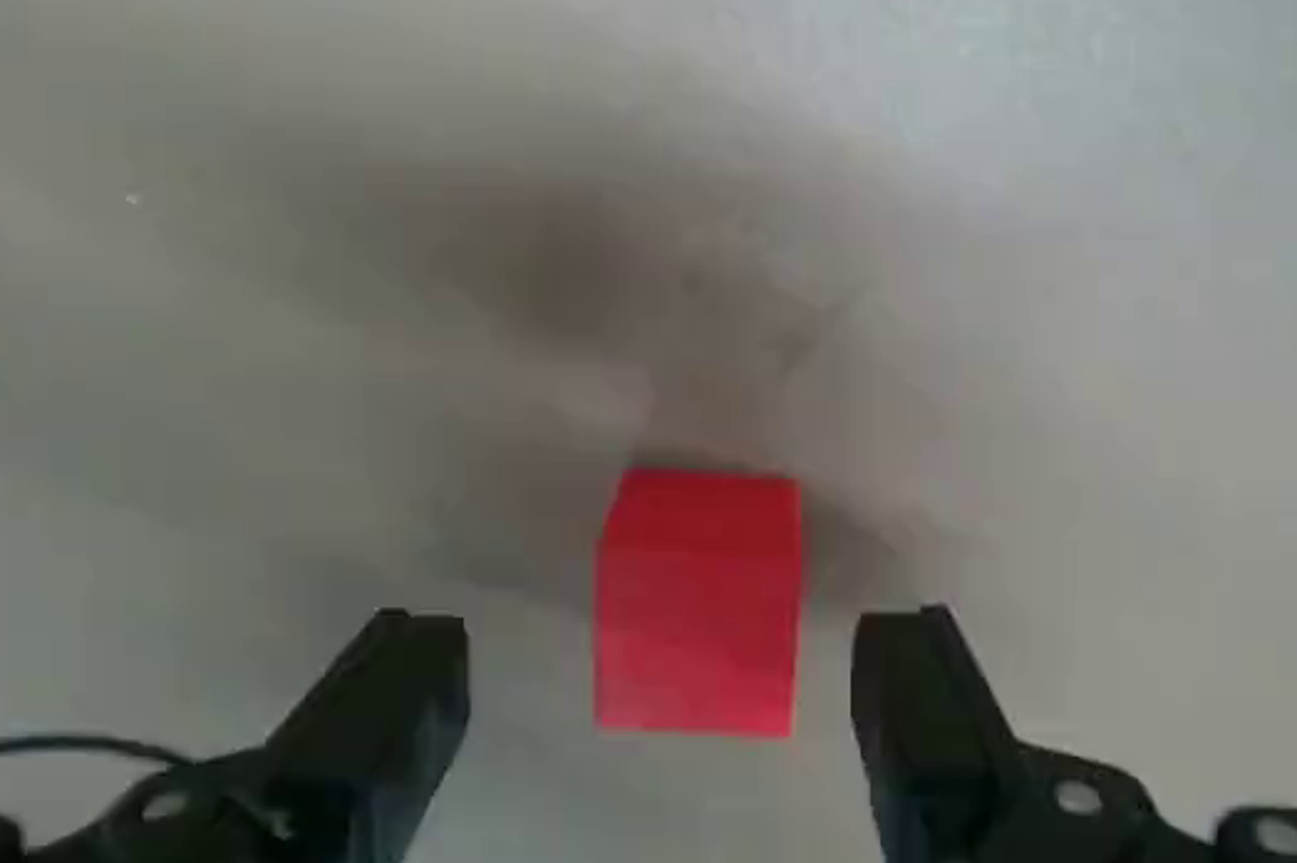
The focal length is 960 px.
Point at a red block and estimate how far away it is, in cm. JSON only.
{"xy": [700, 596], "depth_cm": 16.0}
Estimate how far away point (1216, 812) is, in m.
0.209
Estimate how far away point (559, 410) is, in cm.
18.9
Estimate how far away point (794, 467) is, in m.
0.191
